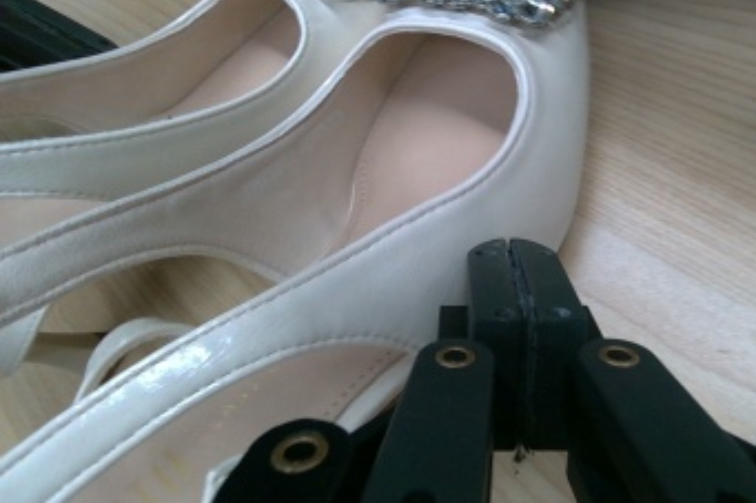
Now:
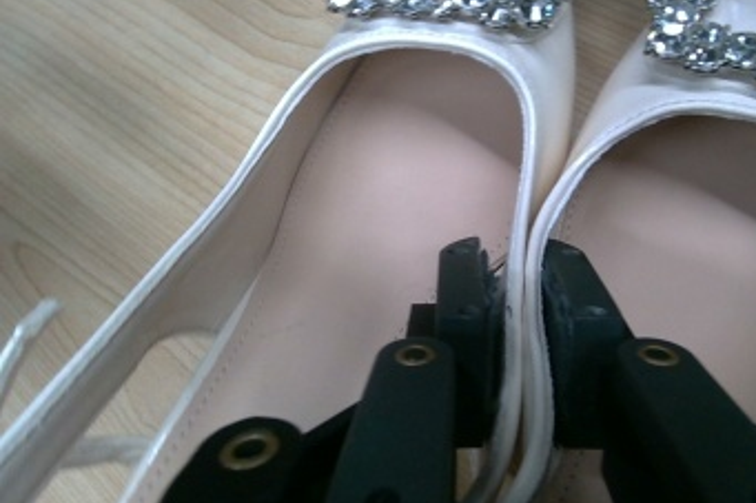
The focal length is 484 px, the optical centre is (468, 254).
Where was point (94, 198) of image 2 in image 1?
hidden
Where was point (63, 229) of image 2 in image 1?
hidden
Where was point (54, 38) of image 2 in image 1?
hidden
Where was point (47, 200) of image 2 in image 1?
hidden
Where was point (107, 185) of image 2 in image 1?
hidden
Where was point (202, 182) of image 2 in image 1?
hidden
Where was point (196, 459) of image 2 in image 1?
on the gripper
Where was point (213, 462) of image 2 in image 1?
on the gripper
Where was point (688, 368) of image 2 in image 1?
on the gripper
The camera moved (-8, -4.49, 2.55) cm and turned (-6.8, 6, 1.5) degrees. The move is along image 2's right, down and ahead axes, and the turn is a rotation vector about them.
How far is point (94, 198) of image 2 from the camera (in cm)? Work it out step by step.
Match in image 1: hidden, so can't triangulate
Estimated depth ≈ 17.6 cm
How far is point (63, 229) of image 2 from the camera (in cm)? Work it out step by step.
Match in image 1: hidden, so can't triangulate
Estimated depth ≈ 17.6 cm
